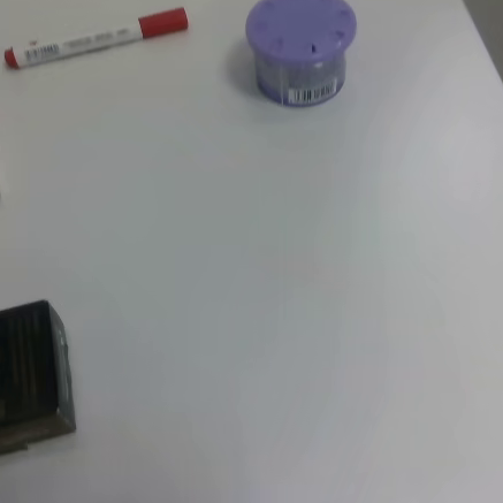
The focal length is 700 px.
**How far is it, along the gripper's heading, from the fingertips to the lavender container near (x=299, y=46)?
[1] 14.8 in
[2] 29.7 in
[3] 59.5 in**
1

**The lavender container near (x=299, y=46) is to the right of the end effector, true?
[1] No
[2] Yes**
2

